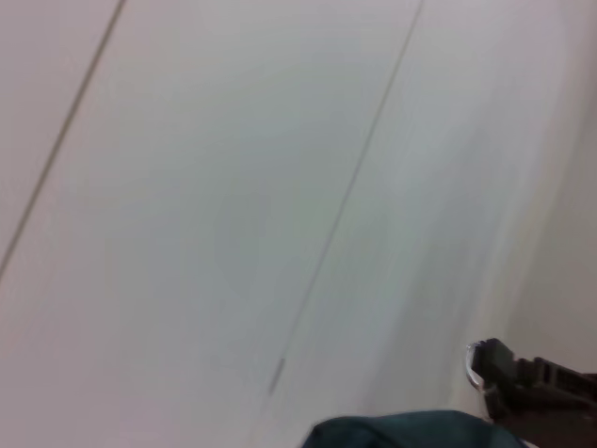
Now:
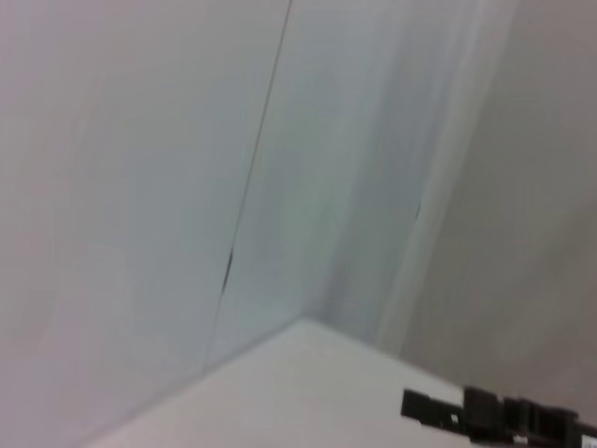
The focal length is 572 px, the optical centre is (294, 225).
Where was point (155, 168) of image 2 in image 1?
[247, 239]
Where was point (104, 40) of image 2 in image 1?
[238, 132]
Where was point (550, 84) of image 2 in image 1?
[575, 283]
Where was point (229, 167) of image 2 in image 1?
[298, 261]
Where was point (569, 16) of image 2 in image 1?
[590, 227]
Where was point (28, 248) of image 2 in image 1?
[151, 268]
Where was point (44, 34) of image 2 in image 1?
[205, 115]
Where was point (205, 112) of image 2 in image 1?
[290, 209]
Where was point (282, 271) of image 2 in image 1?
[323, 386]
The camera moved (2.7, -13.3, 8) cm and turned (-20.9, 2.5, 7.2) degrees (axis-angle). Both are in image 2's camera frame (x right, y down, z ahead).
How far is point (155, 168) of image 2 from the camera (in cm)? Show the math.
In image 1: (247, 239)
Lens distortion: small
With the camera's turn undone = (247, 239) rotated by (20.9, -2.5, -7.2) degrees = (207, 31)
Parallax in y = 31 - 168 = -137 px
Pixels from centre = 31 - 225 = -194 px
Depth = (focal length * move down - pixels from centre * move ahead) / parallax = (572 * (-13.3) - (-194) * 8) / (-137) = (-7607.6 - (-1552)) / (-137) = -6055.6 / (-137) = 44.2 cm
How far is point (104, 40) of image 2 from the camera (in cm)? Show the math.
In image 1: (238, 132)
Lens distortion: small
With the camera's turn undone = (238, 132) rotated by (20.9, -2.5, -7.2) degrees = (176, -97)
Parallax in y = -97 - 40 = -137 px
Pixels from centre = -97 - 225 = -322 px
Depth = (focal length * move down - pixels from centre * move ahead) / parallax = (572 * (-13.3) - (-322) * 8) / (-137) = (-7607.6 - (-2576)) / (-137) = -5031.6 / (-137) = 36.7 cm
